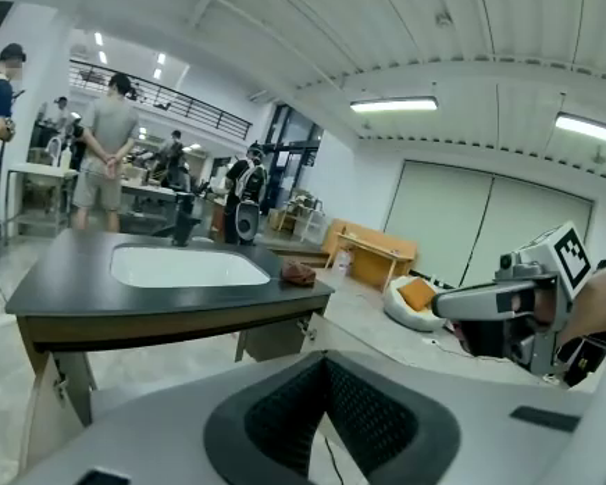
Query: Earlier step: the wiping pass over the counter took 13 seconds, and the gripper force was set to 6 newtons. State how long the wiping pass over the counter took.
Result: The wiping pass over the counter took 13 seconds.
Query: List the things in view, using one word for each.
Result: Sink, faucet, countertop, people, lights, ceiling, railing, cushion, marker, floor
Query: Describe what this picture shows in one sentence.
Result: A wide-angle view of a bright indoor workspace shows a white sink set in a dark countertop, with several people standing in the background and a gripper device with a black-and-white marker on the right.
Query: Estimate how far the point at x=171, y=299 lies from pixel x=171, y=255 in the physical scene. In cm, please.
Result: About 28 cm
